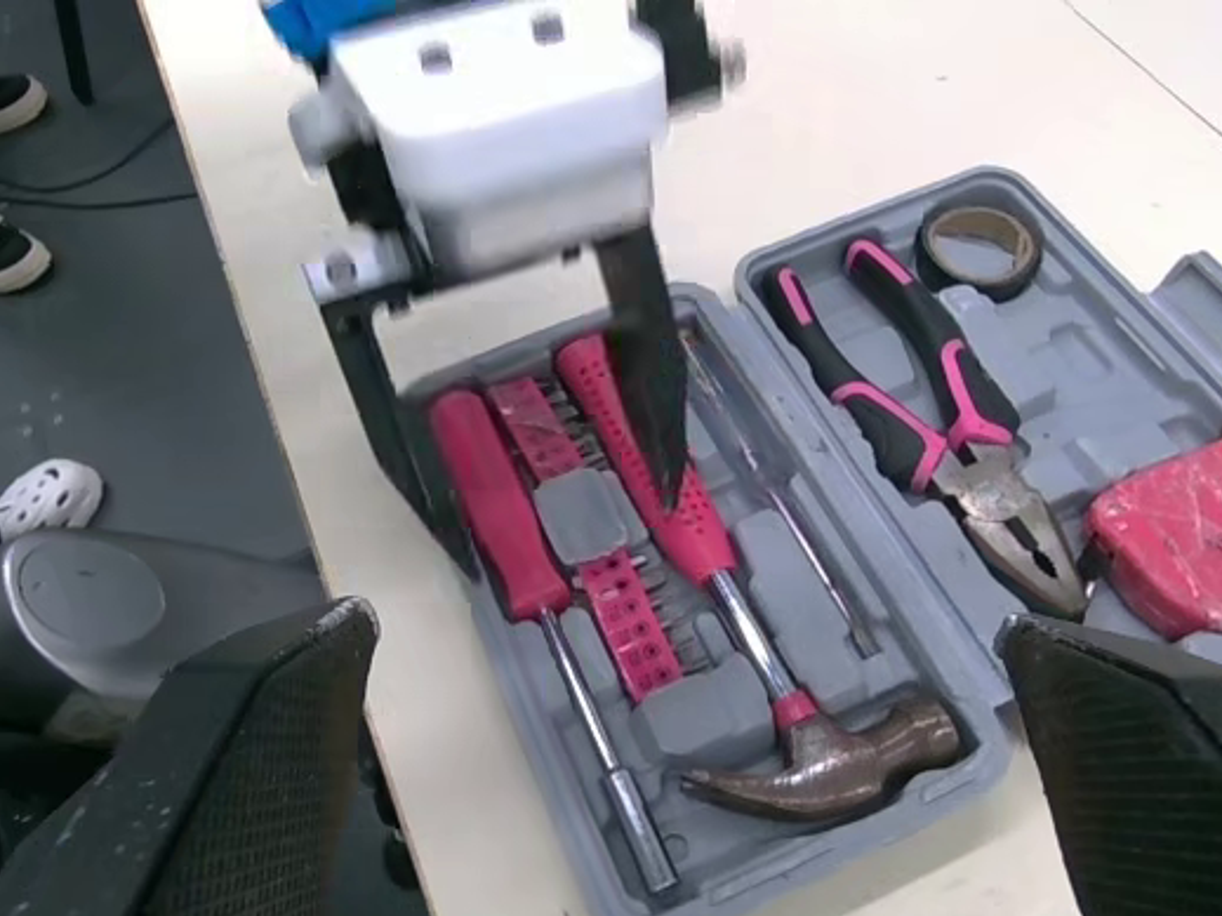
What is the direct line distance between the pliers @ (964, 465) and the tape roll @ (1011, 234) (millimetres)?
Best guess: 102 millimetres.
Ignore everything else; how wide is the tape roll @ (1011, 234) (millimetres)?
I'd put it at 44 millimetres.
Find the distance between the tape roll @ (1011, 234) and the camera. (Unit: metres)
That's 0.332 metres.
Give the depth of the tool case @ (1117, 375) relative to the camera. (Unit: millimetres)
It's roughly 301 millimetres from the lens.
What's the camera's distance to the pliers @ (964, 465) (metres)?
Around 0.293 metres.
